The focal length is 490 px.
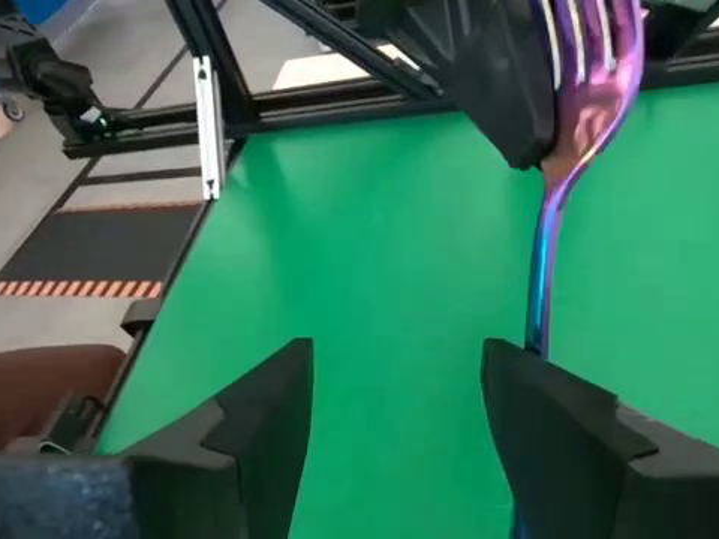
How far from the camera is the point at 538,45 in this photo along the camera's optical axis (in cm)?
11.8

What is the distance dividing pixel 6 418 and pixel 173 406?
41.4 centimetres

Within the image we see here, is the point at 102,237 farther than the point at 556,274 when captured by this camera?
Yes

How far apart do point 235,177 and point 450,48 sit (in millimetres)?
455

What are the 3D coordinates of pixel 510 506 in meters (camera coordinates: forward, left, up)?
(0.271, -0.085, -0.134)

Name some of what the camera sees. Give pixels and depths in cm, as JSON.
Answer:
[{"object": "iridescent fork", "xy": [554, 196], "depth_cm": 11.4}]

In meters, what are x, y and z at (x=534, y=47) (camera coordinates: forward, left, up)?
(0.118, -0.042, 0.054)

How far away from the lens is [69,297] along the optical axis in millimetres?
1863

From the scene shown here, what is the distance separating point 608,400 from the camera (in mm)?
75

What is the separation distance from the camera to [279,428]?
0.240ft

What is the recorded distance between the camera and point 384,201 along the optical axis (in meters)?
0.465

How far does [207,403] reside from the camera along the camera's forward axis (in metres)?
0.072

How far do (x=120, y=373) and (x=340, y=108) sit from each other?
1.206ft

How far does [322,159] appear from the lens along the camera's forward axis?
1.752 ft

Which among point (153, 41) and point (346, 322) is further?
point (153, 41)

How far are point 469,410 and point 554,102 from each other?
23.7 centimetres

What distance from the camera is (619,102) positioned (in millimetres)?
111

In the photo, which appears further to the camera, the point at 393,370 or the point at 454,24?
the point at 393,370
